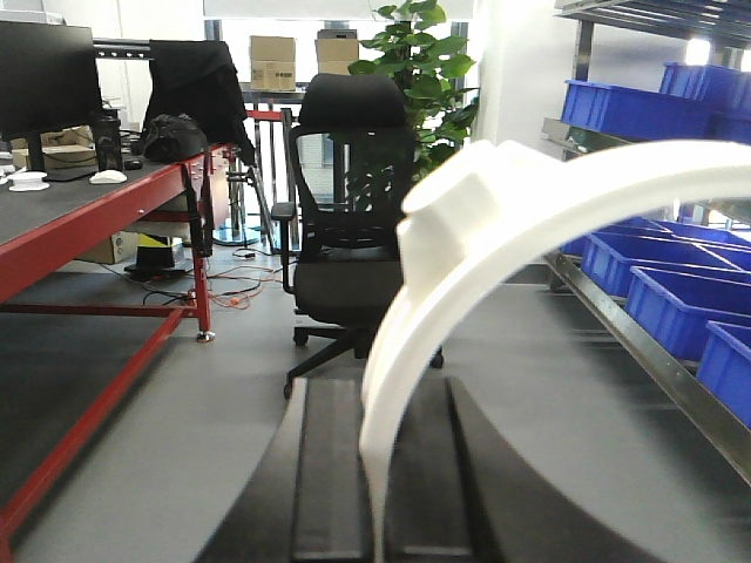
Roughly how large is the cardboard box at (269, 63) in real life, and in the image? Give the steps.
True size ≈ 23.0 cm
Endpoints: (251, 63), (293, 63)
Size in pixels = 293 - 251 = 42 px
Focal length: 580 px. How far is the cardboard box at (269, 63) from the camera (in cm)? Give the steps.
Distance = focal length × true size / size in pixels = 580 × 23.0 / 42 = 317.6 cm
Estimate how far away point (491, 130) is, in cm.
283.8
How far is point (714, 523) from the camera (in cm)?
148.6
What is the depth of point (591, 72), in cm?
256.2
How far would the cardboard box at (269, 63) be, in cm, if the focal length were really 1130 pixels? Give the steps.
Distance = focal length × true size / size in pixels = 1130 × 23.0 / 42 = 618.8 cm
